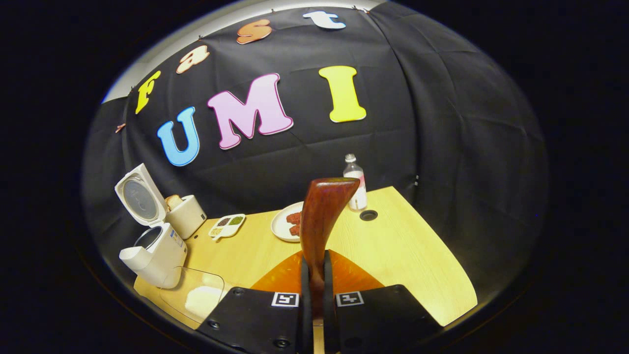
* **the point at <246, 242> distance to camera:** 45 centimetres
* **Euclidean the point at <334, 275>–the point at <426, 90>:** 81 centimetres
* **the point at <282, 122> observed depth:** 60 centimetres
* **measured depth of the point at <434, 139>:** 55 centimetres
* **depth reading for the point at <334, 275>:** 9 centimetres
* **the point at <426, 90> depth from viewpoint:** 46 centimetres
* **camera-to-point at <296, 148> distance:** 64 centimetres
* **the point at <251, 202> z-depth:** 73 centimetres
